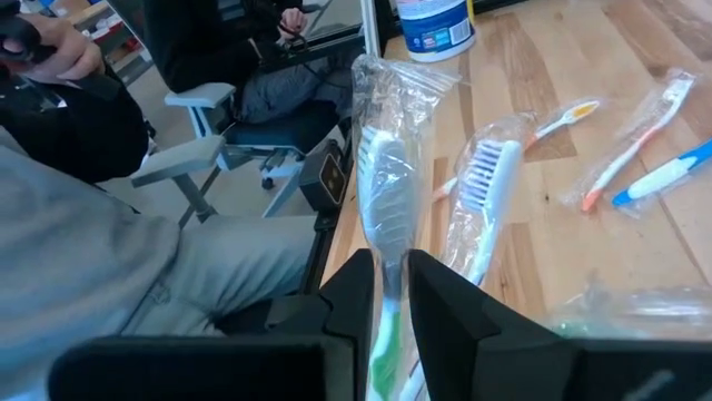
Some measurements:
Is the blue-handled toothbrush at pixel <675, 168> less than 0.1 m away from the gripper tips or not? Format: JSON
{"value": false}
